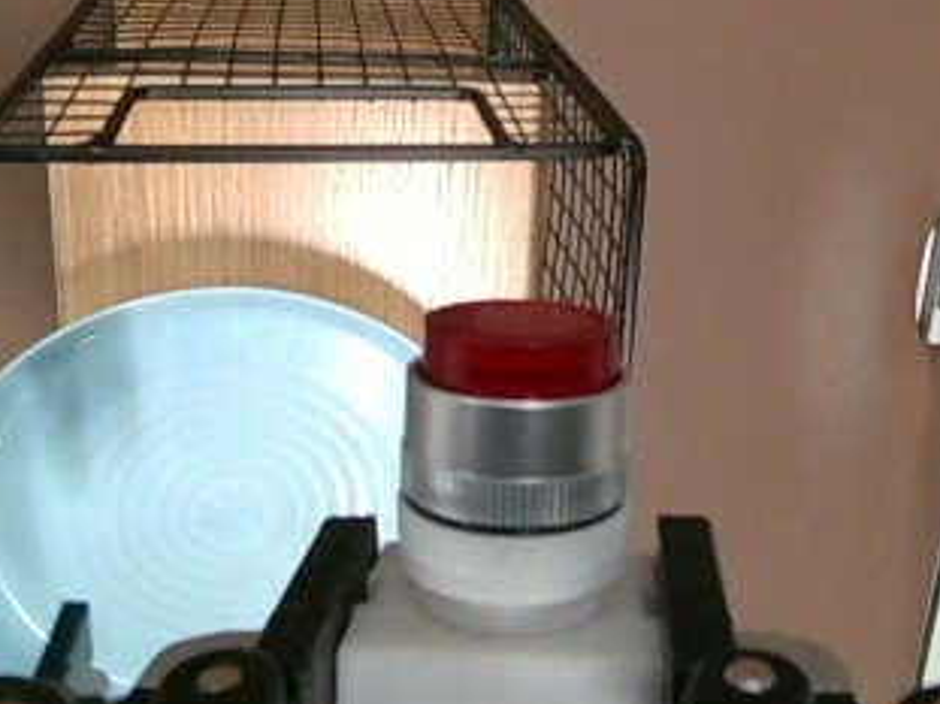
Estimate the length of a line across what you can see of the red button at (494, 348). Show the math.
Real size: about 2.3 cm
Opposite edges: (424, 348), (618, 348)
Size in pixels = 618 - 424 = 194 px
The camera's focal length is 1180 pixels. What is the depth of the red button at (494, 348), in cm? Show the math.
Distance = focal length * real size / size in pixels = 1180 * 2.3 / 194 = 14.0 cm
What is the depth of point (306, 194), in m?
0.369
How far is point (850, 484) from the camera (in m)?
0.654
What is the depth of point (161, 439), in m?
0.384
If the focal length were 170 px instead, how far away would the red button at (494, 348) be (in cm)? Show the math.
Distance = focal length * real size / size in pixels = 170 * 2.3 / 194 = 2.0 cm
